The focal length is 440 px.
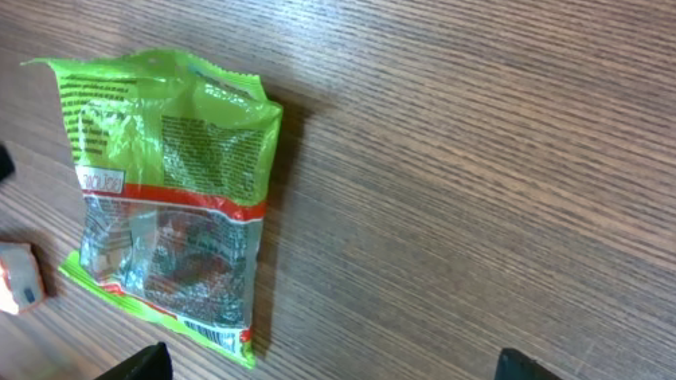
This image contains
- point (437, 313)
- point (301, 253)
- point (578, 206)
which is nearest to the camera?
point (578, 206)

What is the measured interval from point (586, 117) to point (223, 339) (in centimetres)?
21.4

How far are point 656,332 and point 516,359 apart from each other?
12.6cm

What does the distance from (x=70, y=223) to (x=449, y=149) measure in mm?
272

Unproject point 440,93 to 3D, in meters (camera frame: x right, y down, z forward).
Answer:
(0.043, -0.041, 0.186)

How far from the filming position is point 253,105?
20.7cm

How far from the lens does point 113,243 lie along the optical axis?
244 mm

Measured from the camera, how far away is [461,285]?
0.198m

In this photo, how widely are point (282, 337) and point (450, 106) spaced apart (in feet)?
0.515

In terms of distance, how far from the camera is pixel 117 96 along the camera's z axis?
22.0 centimetres

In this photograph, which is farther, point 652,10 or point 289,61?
point 289,61

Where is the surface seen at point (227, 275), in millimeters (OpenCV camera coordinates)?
(-60, 47, 234)

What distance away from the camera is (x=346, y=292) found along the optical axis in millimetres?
224

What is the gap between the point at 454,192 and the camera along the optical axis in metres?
0.191

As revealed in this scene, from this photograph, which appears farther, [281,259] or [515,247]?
[281,259]

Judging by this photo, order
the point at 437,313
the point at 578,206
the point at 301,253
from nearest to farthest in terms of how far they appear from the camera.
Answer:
the point at 578,206
the point at 437,313
the point at 301,253

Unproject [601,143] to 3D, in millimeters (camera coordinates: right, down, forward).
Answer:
(99, -18, 165)

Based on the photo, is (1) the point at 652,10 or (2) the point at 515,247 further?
(2) the point at 515,247

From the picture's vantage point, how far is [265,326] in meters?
0.251

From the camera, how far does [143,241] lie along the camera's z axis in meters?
0.239

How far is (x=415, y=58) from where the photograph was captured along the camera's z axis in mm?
187

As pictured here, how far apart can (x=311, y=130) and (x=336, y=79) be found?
0.027 m
